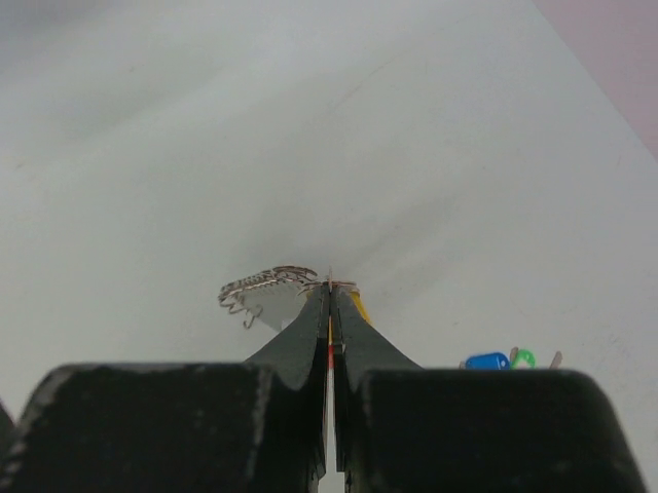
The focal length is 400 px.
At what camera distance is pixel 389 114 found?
42.3 cm

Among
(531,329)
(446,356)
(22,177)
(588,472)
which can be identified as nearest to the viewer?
(588,472)

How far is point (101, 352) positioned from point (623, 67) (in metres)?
0.637

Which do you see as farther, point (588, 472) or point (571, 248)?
point (571, 248)

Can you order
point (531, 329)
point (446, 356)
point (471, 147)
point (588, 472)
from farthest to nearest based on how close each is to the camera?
point (471, 147) → point (531, 329) → point (446, 356) → point (588, 472)

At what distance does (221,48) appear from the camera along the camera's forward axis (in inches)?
15.27

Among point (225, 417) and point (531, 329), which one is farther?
point (531, 329)

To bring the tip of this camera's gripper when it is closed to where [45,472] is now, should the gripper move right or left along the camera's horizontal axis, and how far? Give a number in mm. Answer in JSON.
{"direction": "left", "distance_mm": 20}

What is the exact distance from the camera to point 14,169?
314mm

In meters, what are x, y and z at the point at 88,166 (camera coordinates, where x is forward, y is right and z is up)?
(0.329, -0.203, 0.068)

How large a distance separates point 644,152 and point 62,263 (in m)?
0.661

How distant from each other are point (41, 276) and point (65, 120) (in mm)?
132

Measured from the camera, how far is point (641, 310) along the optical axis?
17.84 inches

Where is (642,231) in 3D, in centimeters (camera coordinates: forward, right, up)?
(48.2, 37.4, 2.2)

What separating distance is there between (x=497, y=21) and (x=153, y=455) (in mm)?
599

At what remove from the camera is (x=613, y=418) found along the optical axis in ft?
0.104

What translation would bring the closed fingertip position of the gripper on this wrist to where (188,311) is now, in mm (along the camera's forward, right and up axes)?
(176, -116, -34)

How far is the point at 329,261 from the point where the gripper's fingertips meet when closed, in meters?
0.218

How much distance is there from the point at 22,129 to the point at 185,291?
186 millimetres

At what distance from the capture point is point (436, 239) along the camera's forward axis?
1.321 feet

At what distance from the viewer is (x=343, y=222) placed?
0.380 metres

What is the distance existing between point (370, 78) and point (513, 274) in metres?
0.256

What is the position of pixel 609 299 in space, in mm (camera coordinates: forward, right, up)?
(444, 308, -56)

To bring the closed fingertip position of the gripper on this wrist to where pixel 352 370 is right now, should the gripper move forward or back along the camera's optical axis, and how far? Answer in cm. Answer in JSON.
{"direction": "back", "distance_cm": 7.6}

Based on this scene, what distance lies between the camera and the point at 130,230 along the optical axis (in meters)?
0.327

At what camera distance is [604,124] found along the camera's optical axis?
50.7cm

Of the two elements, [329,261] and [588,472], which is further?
[329,261]
